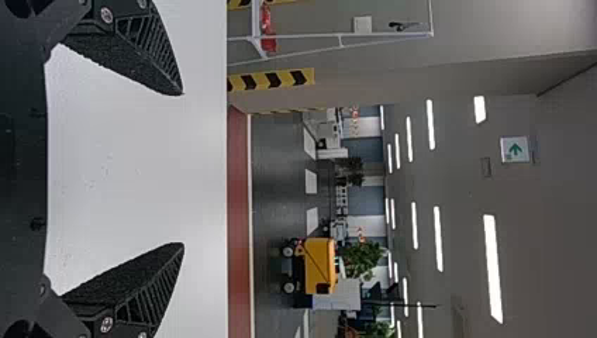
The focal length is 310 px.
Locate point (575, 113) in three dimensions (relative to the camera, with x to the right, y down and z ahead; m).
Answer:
(2.020, -0.403, 2.250)

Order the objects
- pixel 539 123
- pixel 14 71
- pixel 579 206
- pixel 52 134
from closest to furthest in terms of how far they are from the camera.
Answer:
pixel 14 71 < pixel 52 134 < pixel 579 206 < pixel 539 123

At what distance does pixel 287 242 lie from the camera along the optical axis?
4652 mm

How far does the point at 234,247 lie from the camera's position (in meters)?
2.691

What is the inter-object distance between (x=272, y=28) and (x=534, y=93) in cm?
239.4

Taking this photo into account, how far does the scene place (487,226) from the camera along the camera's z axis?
3729 millimetres

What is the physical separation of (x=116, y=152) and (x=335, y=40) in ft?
6.950

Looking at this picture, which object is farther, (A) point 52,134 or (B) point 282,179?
(B) point 282,179

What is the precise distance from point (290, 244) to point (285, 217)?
0.440m

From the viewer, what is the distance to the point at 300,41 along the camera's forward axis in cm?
223.0

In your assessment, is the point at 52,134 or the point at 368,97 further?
the point at 368,97

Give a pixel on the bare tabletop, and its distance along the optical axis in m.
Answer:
[133, 162], 0.342 m

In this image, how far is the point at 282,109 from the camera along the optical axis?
9.619ft

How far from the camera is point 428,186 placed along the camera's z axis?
6914mm

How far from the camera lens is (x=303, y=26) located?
7.350 feet

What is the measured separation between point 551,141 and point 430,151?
13.685 feet

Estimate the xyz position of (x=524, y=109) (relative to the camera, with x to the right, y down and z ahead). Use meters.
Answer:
(2.121, -0.561, 2.902)

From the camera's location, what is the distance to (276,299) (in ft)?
13.164
